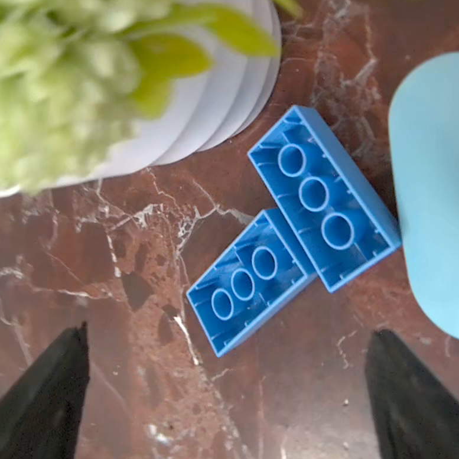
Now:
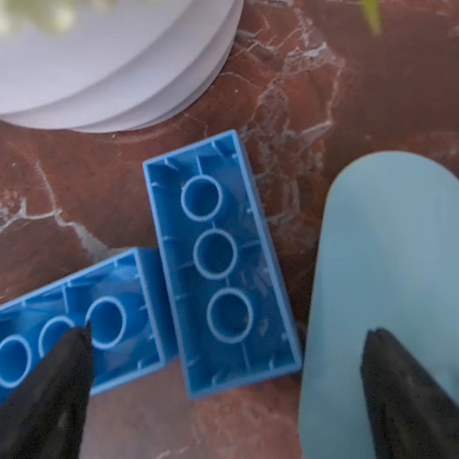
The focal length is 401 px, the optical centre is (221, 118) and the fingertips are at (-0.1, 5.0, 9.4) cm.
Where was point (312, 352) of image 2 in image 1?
[406, 233]
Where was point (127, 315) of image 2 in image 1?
[275, 253]
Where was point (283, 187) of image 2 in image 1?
[356, 125]
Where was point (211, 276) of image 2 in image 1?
[317, 210]
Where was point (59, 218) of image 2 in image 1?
[220, 210]
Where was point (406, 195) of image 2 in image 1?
[448, 90]
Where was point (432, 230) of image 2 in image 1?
out of view
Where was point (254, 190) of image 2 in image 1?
[330, 139]
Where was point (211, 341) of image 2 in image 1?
[334, 252]
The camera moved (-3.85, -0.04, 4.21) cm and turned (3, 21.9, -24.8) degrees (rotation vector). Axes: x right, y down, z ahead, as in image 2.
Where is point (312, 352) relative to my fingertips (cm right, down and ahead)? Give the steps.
Same point in image 1: (406, 233)
Lens distortion: small
With the camera's turn undone = (406, 233) rotated by (-3, -21.9, 24.8) degrees = (183, 279)
Disparity in x = 183 - 312 = -129 px
Pixels from centre = 183 - 221 = -38 px
Depth = (focal length * move right - pixels from centre * move ahead) / disparity = (401 * (-3.85) - (-38) * 4.21) / (-129) = (-1543.85 - (-159.98)) / (-129) = -1383.87 / (-129) = 10.7 cm
Right of the camera ~ 2.4 cm
Down from the camera ~ 5.9 cm
Offset = (right, down, depth) - fingertips = (2.4, 5.9, 10.7) - (-0.1, 5.0, 9.4) = (2.5, 0.9, 1.3) cm
Is that point where the fingertips would close? maybe
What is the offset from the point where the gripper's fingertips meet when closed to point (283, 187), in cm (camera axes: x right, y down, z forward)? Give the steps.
Same point in image 1: (356, 125)
Lens distortion: small
With the camera's turn undone = (356, 125) rotated by (-3, -21.9, 24.8) degrees = (184, 166)
Disparity in x = 184 - 283 = -99 px
Pixels from centre = 184 - 221 = -37 px
Depth = (focal length * move right - pixels from centre * move ahead) / disparity = (401 * (-3.85) - (-37) * 4.21) / (-99) = (-1543.85 - (-155.77)) / (-99) = -1388.08 / (-99) = 14.0 cm
Right of the camera = (x - centre x) * depth / focal length = (283 - 221) * 14.0 / 401 = 2.2 cm
Down from the camera = (y - centre y) * depth / focal length = (187 - 118) * 14.0 / 401 = 2.4 cm
Offset = (right, down, depth) - fingertips = (2.2, 2.4, 14.0) - (-0.1, 5.0, 9.4) = (2.3, -2.6, 4.6) cm
Is that point where the fingertips would close? no
